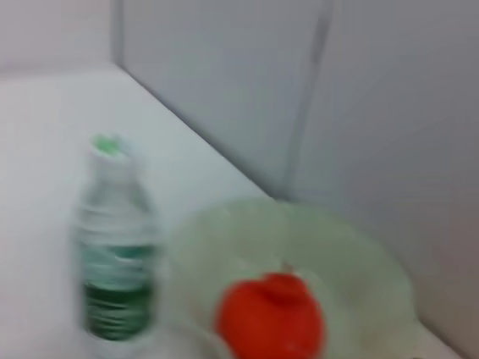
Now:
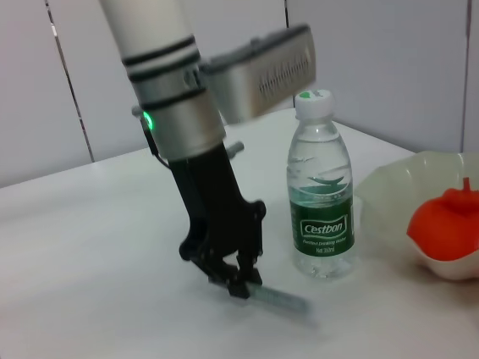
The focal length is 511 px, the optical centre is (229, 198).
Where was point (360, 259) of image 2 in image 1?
[157, 328]
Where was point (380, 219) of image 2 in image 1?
[188, 281]
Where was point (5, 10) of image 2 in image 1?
out of view
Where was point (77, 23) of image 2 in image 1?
out of view
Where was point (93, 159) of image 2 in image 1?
out of view
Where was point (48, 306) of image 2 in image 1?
out of view
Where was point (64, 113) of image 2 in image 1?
out of view
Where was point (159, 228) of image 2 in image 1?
out of view
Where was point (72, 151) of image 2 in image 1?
out of view
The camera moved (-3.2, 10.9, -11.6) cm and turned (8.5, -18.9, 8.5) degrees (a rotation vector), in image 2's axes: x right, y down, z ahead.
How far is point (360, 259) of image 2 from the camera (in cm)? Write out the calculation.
In image 1: (157, 328)
Lens distortion: small
With the camera's turn undone = (157, 328) rotated by (-8.5, 18.9, -8.5) degrees = (355, 413)
Disparity in y = 413 - 259 = 154 px
Pixels from centre = 413 - 198 = 215 px
Depth = (focal length * move down - pixels from centre * move ahead) / disparity = (511 * 10.9 - 215 * (-11.6)) / 154 = (5569.9 - (-2494)) / 154 = 8063.9 / 154 = 52.4 cm
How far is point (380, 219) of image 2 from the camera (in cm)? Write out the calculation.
In image 1: (188, 281)
Lens distortion: small
With the camera's turn undone = (188, 281) rotated by (-8.5, 18.9, -8.5) degrees = (381, 358)
Disparity in y = 358 - 219 = 139 px
Pixels from centre = 358 - 198 = 160 px
Depth = (focal length * move down - pixels from centre * move ahead) / disparity = (511 * 10.9 - 160 * (-11.6)) / 139 = (5569.9 - (-1856)) / 139 = 7425.9 / 139 = 53.4 cm
